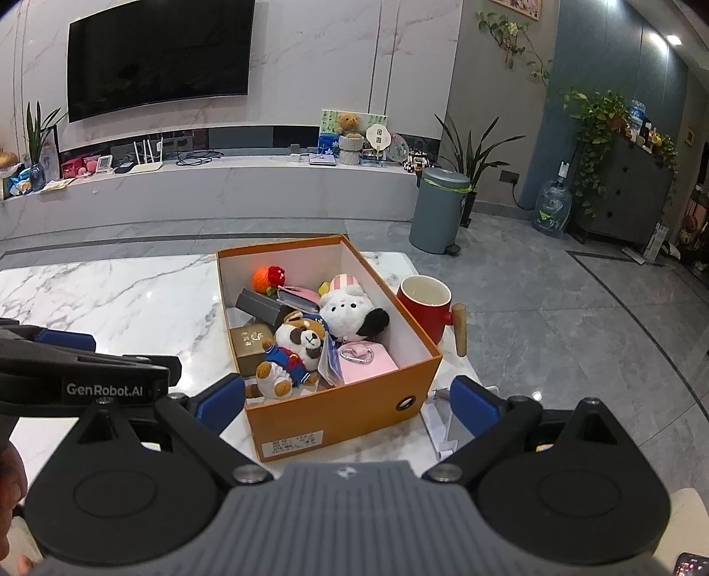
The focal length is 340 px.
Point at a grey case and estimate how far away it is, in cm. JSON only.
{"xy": [262, 306], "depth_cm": 46.6}
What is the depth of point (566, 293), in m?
1.51
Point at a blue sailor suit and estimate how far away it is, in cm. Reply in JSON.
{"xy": [278, 355], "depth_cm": 37.9}
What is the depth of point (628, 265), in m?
2.03
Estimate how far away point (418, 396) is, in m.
0.38
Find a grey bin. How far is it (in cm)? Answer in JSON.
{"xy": [439, 208], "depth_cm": 151.3}
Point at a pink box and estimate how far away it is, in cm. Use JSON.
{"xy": [368, 363], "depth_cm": 43.0}
